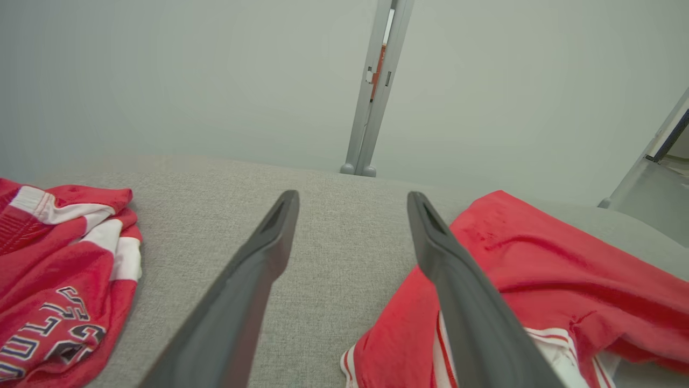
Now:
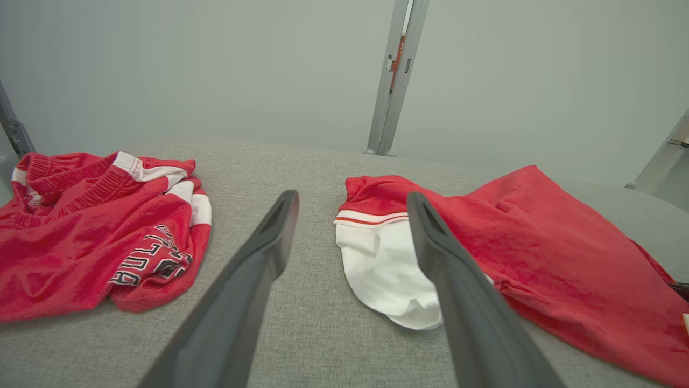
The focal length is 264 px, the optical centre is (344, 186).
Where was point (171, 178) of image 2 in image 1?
[91, 218]
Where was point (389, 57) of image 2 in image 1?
[369, 69]
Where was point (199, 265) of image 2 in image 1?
[116, 339]
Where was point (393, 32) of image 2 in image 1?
[373, 43]
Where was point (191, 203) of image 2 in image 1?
[114, 251]
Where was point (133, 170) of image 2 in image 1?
[40, 210]
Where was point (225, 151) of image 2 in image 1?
[178, 173]
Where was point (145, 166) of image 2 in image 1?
[58, 203]
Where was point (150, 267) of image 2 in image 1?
[40, 354]
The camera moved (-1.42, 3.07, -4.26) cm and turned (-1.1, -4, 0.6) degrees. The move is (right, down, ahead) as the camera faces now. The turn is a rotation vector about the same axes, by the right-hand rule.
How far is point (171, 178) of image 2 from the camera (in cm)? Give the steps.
Same point in image 1: (91, 218)
Lens distortion: too large to triangulate
Depth by eye ≈ 25.1 cm
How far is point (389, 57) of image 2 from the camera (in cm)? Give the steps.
Same point in image 1: (369, 69)
Lens distortion: small
Without the rotation = (369, 69) rotated by (1.1, 4, -0.6) degrees = (387, 61)
Shift in y = 61 - 57 = 4 px, too small to triangulate
Depth by eye ≈ 66.1 cm
